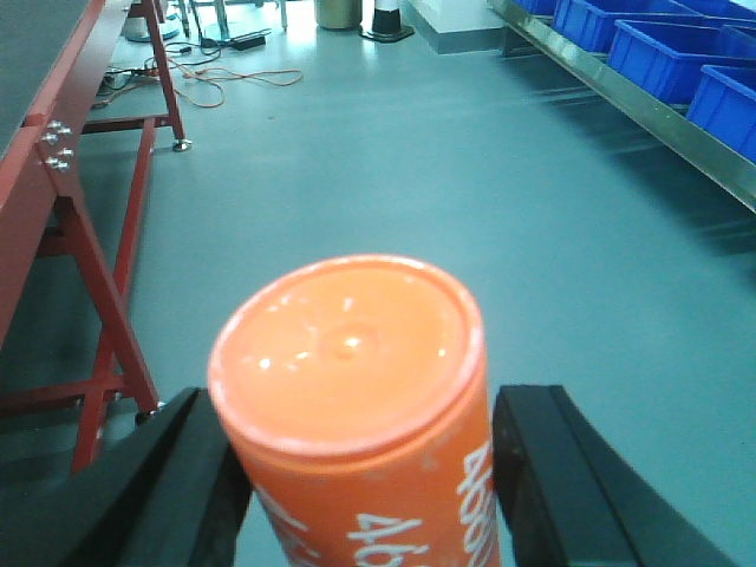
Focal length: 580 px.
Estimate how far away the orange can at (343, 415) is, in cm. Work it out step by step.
Real size: about 4.4 cm
Opposite edges: (222, 423), (490, 406)
Apparent size = sqrt((490 - 222)^2 + (423 - 406)^2) = 269 px
Depth = focal length * real size / apparent size = 580 * 4.4 / 269 = 9.5 cm
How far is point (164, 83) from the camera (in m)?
2.169
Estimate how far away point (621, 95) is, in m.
1.974
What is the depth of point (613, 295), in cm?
169.3
